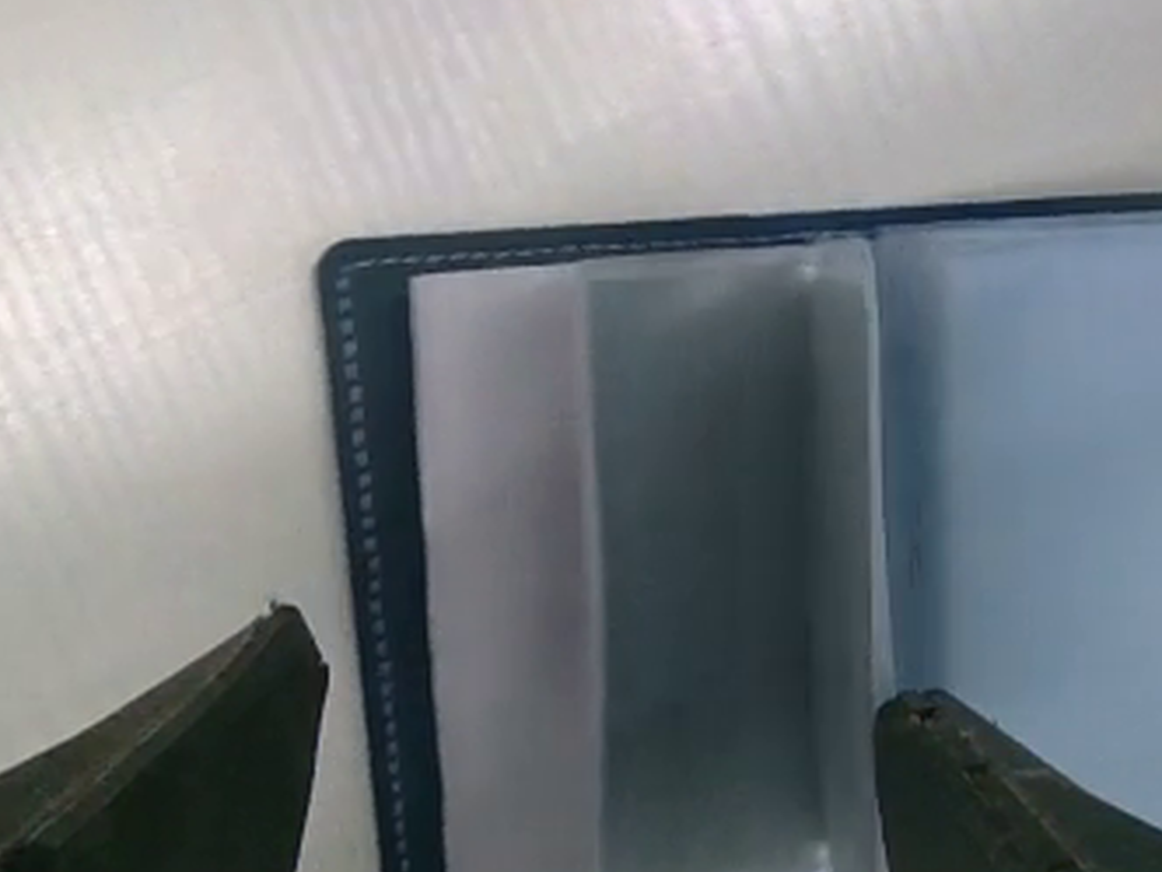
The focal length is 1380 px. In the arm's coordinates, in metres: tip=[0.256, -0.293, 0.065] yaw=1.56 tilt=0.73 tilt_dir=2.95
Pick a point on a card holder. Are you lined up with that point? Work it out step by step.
Card holder: pixel (1107, 471)
Where the gripper would land, going straight down: (551, 634)
Gap right in the picture ≈ 0.078 m
Gap up in the picture ≈ 0.022 m
Picture right, in the arm's axes = (cos(yaw), sin(yaw)) = (cos(1.56), sin(1.56)) = (0.011, 1.000)
Picture up, in the arm's axes = (-sin(yaw), cos(yaw)) = (-1.000, 0.011)
Move = gap right × picture right + gap up × picture up = 0.078 × (0.011, 1.000) + 0.022 × (-1.000, 0.011) = (-0.021, 0.078) m
Goal = tip + move = (0.256, -0.293) + (-0.021, 0.078) = (0.235, -0.215) m
Length of the move = √((-0.021)² + 0.078²) = 0.081 m
Lined up (within 0.02 m)? 0.081 ≥ 0.02, so no
